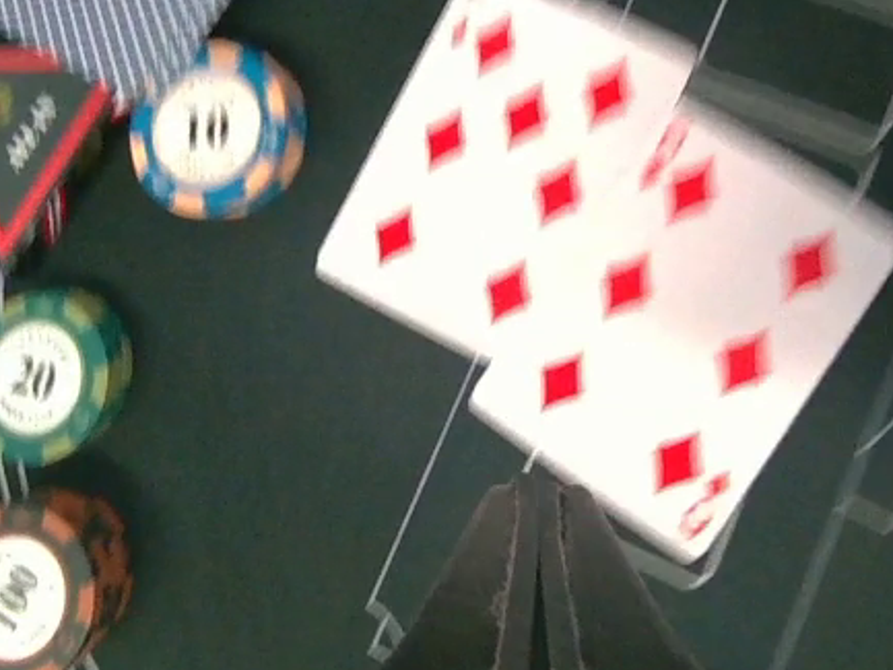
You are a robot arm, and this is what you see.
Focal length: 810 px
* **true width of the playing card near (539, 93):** 54 millimeters
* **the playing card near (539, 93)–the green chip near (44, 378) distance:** 137 millimeters
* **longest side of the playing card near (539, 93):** 89 millimeters
